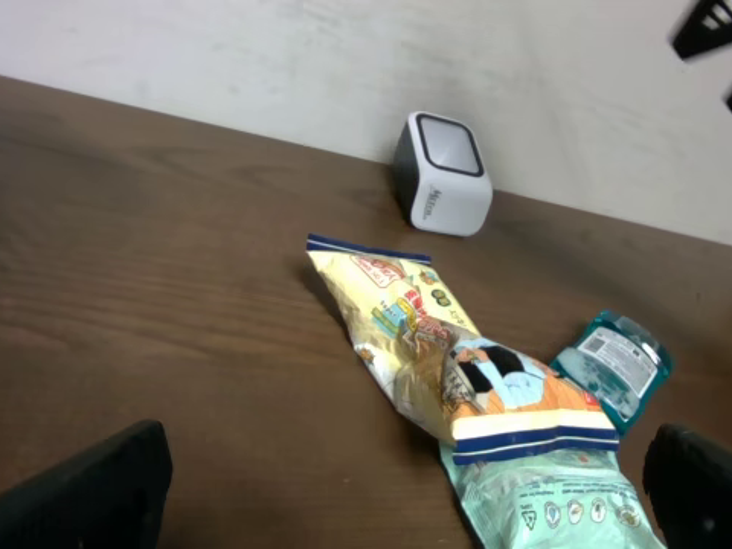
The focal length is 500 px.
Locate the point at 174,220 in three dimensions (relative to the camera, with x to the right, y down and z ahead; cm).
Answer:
(-15.0, -4.3, 40.3)

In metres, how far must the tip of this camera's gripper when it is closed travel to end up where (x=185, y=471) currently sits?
0.188

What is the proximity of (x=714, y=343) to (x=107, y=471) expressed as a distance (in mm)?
621

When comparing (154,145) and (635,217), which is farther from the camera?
(635,217)

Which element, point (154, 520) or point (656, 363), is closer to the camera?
point (154, 520)

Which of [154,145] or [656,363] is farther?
[154,145]

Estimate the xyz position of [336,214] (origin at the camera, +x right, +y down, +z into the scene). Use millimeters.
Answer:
(-28, -59, 489)

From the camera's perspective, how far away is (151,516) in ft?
0.305

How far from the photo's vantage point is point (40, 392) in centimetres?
25.6

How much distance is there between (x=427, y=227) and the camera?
0.513m

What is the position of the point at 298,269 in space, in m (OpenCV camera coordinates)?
(-0.053, -0.004, 0.401)

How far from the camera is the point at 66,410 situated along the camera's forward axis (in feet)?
0.829

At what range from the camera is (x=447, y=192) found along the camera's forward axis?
0.488 m

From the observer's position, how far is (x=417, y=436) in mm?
303

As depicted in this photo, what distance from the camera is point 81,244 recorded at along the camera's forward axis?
34.9cm

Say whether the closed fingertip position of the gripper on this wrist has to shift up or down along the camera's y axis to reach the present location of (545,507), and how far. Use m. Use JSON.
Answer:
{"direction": "down", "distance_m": 0.089}

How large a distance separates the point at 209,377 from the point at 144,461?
8.32 inches

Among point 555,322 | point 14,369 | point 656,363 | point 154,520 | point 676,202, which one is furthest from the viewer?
point 676,202

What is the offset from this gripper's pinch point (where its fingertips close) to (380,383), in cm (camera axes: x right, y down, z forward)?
(0.3, 3.8, 23.1)

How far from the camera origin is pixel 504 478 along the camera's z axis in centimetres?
25.3

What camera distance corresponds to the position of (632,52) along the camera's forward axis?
0.594 m

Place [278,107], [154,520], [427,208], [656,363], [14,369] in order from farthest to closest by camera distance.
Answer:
[278,107] > [427,208] > [656,363] > [14,369] > [154,520]

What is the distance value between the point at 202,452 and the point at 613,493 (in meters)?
0.225

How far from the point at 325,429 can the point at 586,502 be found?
150 mm

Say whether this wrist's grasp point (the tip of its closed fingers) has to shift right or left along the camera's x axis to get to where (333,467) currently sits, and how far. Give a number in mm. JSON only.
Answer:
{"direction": "left", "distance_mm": 24}

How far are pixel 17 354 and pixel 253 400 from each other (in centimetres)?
12.2

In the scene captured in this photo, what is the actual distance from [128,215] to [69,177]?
0.204 ft
